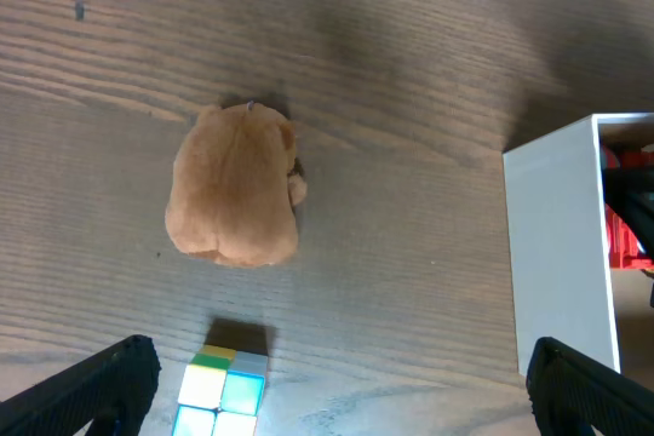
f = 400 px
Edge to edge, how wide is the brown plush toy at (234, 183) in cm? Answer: approx. 9.4 centimeters
